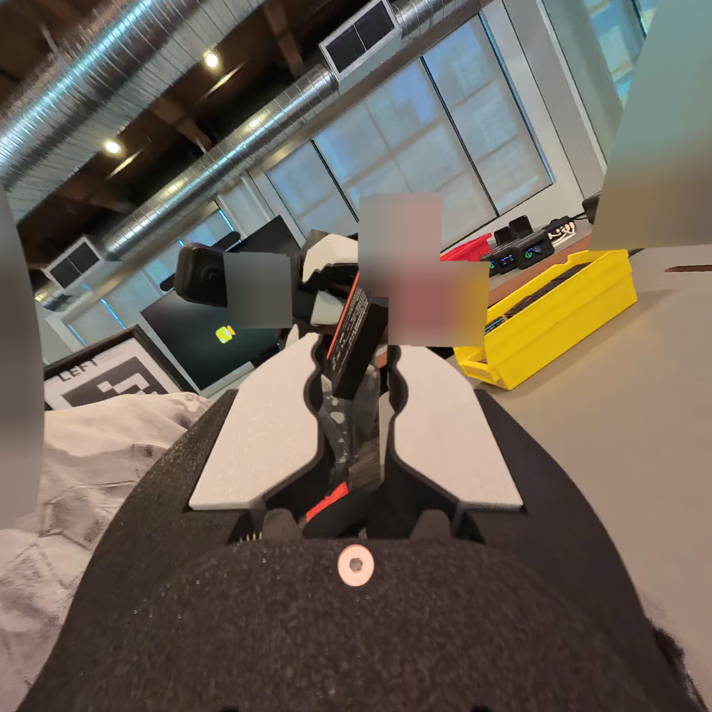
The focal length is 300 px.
depth to the surface at column 106, row 244: 337cm
camera depth of the surface at column 248, row 73: 301cm
more distant: the battery at column 355, row 335 or the yellow bin at column 558, row 319: The yellow bin
true distance the yellow bin at column 558, row 319 to the battery at column 355, row 335: 46cm
the surface at column 590, row 295 z distance from camera: 46cm
the surface at column 46, row 562 camera depth: 22cm
the surface at column 603, row 66 depth: 307cm
